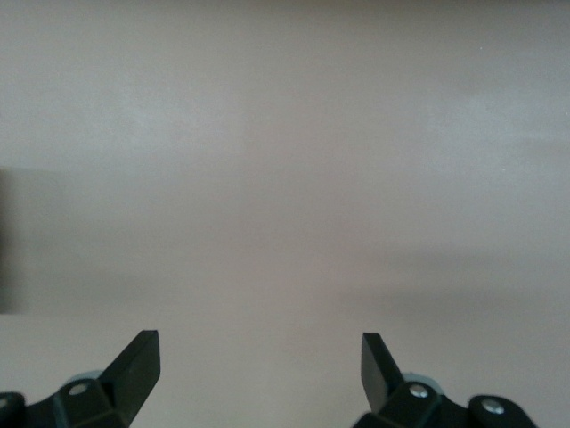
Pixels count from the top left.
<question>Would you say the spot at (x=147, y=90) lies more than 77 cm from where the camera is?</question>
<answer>No.</answer>
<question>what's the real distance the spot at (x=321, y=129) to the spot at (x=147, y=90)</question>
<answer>Approx. 29 cm.</answer>
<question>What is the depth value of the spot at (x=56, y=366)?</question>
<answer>Approx. 62 cm.</answer>
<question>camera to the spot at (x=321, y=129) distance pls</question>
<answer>Approx. 55 cm.</answer>
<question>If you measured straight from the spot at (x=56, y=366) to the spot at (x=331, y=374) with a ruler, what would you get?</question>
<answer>Approx. 49 cm.</answer>
